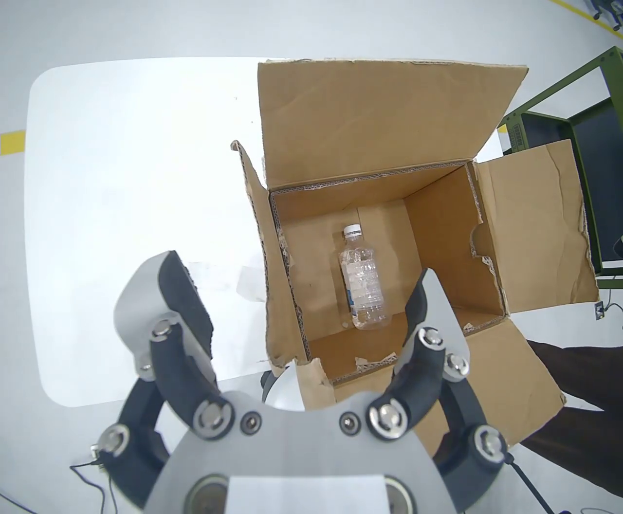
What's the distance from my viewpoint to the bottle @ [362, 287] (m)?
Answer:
0.400 m or so.
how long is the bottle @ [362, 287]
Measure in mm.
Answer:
It's about 182 mm long.
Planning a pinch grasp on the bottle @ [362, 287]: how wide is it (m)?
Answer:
Maybe 0.061 m.
